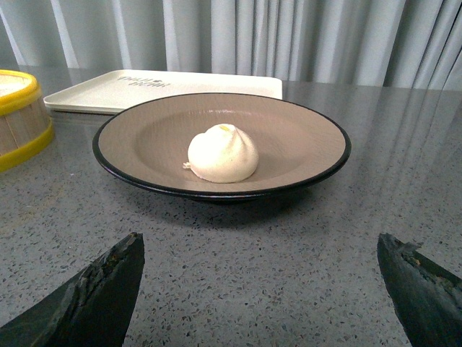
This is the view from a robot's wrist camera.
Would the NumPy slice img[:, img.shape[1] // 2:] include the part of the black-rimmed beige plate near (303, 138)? yes
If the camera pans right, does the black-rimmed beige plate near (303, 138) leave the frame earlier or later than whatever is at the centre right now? later
